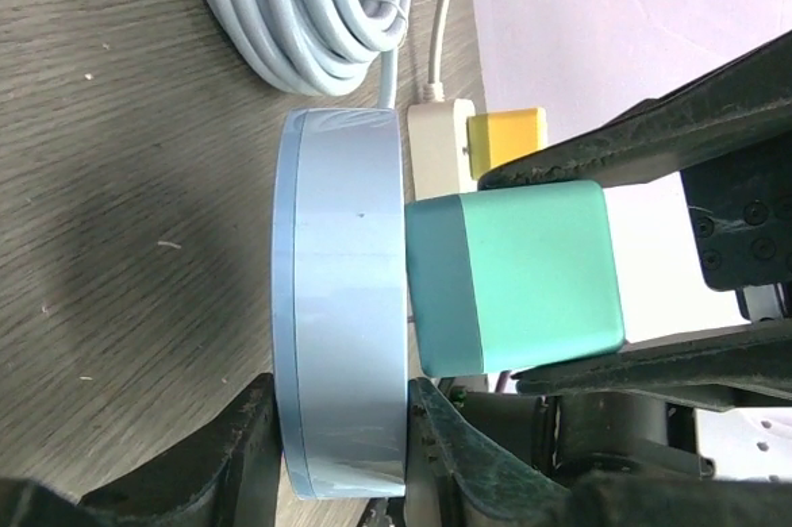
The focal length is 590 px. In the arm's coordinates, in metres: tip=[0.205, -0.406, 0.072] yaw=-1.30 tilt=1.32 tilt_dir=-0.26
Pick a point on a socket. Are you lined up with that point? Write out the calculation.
Socket: at (435, 118)
Spot straight below the gripper: (162, 386)
Gap right in the image ≈ 0.192 m
Gap up in the image ≈ 0.162 m
Image right, in the arm's axes = (cos(yaw), sin(yaw)) = (cos(-1.30), sin(-1.30)) = (0.267, -0.964)
Image up, in the arm's axes = (-sin(yaw), cos(yaw)) = (0.964, 0.267)
Move = gap right × image right + gap up × image up = 0.192 × (0.267, -0.964) + 0.162 × (0.964, 0.267) = (0.207, -0.142) m
Target = tip + move = (0.205, -0.406) + (0.207, -0.142) = (0.412, -0.548) m
Length of the move = √(0.207² + (-0.142)²) = 0.251 m
Lined up (within 0.02 m)? 0.251 ≥ 0.02, so no
